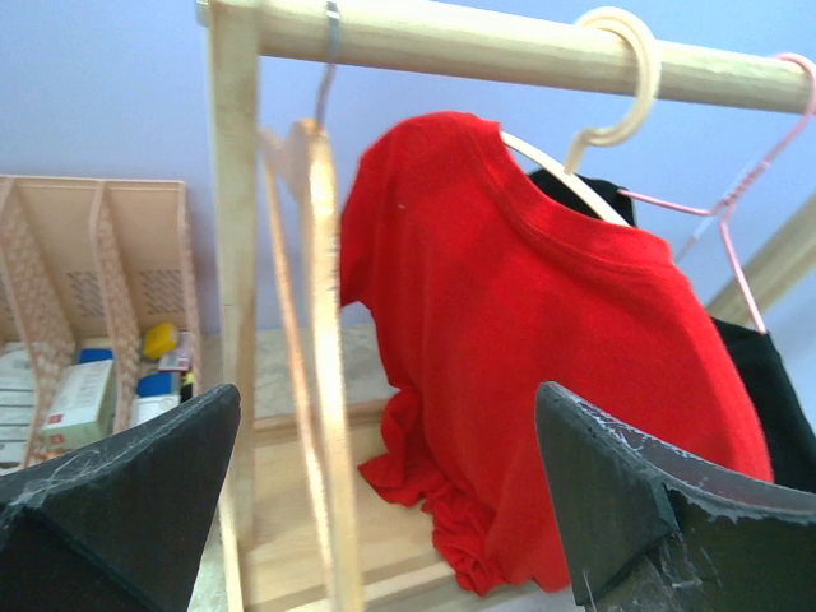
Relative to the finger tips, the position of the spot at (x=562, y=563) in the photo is lower.
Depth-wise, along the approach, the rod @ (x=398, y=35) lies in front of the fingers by 13.2 centimetres.
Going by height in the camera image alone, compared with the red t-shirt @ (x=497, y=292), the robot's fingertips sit lower.
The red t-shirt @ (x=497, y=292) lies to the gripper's right.
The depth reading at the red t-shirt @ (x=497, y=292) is 36.3 centimetres.
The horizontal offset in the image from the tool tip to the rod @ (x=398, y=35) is 0.3 centimetres right.
